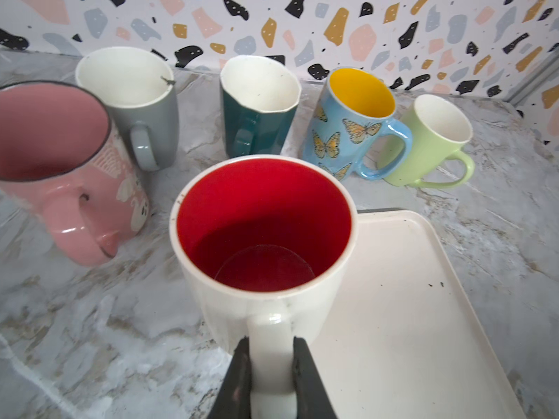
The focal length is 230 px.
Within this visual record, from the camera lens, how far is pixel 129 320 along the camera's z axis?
217 mm

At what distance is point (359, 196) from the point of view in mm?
358

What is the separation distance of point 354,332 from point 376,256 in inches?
3.87

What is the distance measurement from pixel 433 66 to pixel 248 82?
0.485 m

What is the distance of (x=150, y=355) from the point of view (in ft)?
0.683

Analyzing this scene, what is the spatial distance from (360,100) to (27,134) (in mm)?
337

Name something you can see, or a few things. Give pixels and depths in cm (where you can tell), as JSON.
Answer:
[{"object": "white mug", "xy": [263, 250]}, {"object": "pink mug", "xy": [42, 156], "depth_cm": 19.7}]

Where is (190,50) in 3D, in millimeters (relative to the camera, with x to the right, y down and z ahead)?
(-153, -254, 416)

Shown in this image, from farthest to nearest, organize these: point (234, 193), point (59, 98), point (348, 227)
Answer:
point (59, 98) → point (234, 193) → point (348, 227)

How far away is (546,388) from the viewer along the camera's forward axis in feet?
0.917

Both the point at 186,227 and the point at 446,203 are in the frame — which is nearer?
the point at 186,227

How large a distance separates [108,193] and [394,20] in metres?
0.529

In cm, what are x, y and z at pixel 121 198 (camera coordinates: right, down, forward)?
(-13.7, -0.8, 20.1)

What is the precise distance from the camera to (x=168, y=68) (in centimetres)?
23.9

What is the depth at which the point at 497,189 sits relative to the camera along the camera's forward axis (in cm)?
44.0

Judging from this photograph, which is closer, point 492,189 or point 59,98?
point 59,98

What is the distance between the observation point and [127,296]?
0.744ft

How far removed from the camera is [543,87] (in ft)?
1.996
